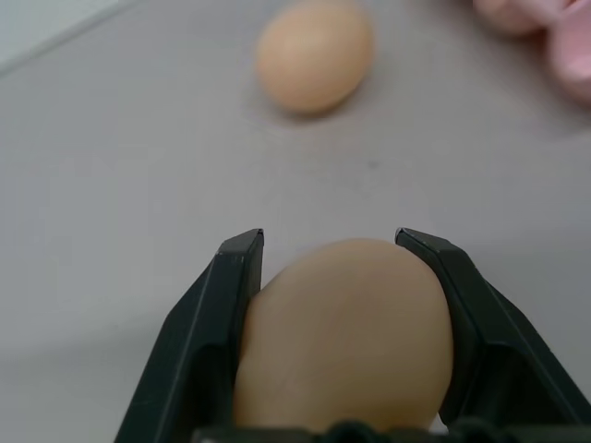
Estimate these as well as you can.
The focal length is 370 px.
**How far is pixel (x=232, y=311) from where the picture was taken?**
65 millimetres

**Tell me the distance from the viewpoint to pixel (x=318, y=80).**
130 millimetres

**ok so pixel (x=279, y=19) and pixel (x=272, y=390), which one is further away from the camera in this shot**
pixel (x=279, y=19)

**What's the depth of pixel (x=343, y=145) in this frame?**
142 millimetres

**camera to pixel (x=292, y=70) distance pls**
128 millimetres

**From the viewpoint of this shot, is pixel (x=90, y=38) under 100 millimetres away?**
no

